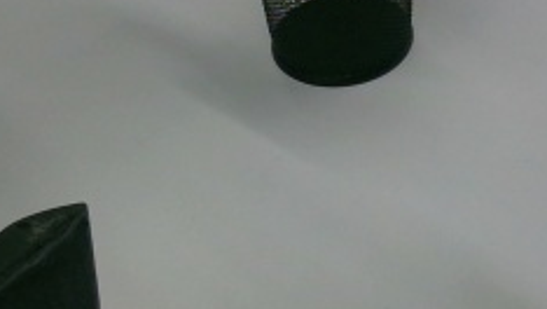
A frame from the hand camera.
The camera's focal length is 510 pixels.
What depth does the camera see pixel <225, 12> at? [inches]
13.7 in

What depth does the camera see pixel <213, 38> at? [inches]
13.0 in

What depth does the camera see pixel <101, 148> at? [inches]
11.1 in

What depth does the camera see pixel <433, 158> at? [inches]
9.3 in

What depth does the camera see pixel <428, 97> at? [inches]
10.3 in

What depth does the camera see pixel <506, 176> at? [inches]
8.7 in

